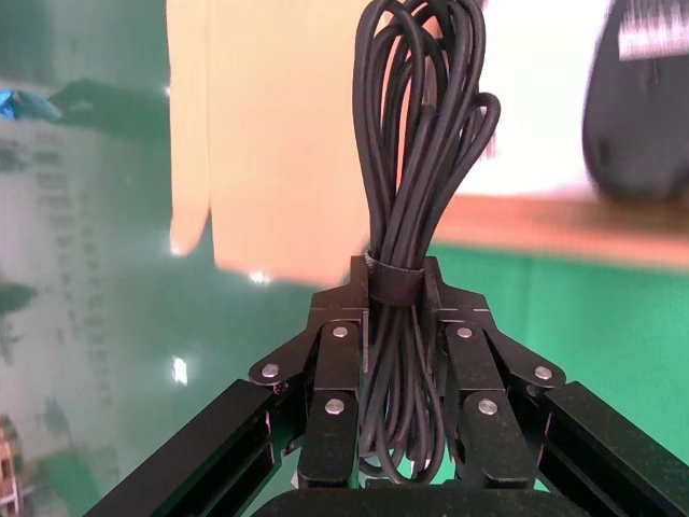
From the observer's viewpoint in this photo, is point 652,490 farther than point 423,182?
No

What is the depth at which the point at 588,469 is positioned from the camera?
8.9cm

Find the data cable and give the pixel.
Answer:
(418, 162)

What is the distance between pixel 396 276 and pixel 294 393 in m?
0.056

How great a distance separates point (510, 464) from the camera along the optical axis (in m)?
0.079

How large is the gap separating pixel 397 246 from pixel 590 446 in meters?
0.080

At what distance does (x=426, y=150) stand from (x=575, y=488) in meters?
0.096

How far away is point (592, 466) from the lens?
88 millimetres

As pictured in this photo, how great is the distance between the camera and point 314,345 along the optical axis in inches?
4.83

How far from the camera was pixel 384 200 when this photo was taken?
152 millimetres

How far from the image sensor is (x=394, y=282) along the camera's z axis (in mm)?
152

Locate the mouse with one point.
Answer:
(660, 97)

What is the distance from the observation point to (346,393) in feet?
0.324

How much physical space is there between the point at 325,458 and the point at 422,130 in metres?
0.097

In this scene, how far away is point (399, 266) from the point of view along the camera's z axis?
0.151 metres

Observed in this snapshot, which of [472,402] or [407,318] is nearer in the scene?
[472,402]

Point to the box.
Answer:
(601, 231)

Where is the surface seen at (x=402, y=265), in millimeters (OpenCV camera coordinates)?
(19, 2, 151)

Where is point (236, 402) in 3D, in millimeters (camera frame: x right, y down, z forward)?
(-23, 30, 99)
